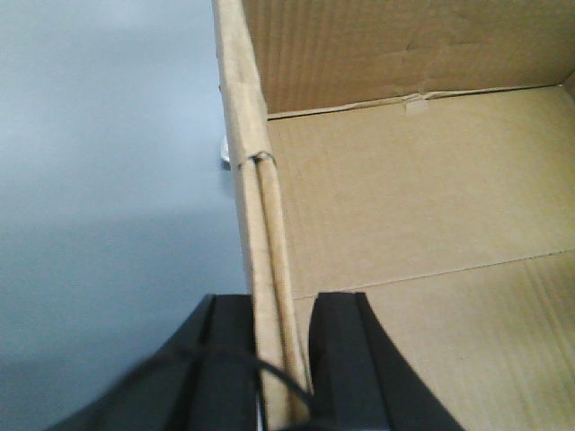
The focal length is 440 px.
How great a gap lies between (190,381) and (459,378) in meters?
0.248

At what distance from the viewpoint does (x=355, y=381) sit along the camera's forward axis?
0.076 metres

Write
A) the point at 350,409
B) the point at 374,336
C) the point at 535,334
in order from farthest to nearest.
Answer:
the point at 535,334
the point at 374,336
the point at 350,409

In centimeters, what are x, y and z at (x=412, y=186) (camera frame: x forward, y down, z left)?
(32.8, -0.8, -10.0)

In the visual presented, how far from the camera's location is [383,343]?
0.289 feet

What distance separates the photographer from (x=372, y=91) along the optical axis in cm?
34.1

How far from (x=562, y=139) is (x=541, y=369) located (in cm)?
18.2

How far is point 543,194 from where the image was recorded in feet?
1.092

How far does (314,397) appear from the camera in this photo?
0.078 metres

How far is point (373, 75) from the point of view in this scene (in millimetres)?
324

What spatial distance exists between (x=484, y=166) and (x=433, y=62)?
0.290 feet

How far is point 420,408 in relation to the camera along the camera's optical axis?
7.1 centimetres

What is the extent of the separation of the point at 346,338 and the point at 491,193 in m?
0.284

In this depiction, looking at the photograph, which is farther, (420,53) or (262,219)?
(420,53)

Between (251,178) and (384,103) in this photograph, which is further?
(384,103)

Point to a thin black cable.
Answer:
(274, 372)

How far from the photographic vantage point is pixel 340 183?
0.324 m

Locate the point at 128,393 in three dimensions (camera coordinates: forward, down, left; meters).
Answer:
(0.070, 0.031, 0.023)
